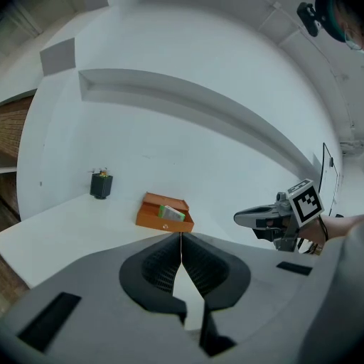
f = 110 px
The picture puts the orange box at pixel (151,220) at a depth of 41.5 cm.
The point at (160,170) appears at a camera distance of 65.5 cm.
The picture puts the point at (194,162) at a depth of 68.5 cm.
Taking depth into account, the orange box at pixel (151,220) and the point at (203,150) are 52.5 cm apart.
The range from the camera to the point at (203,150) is 68.5 cm.
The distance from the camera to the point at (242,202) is 79.7 cm.
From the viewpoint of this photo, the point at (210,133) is 67.8 cm away.
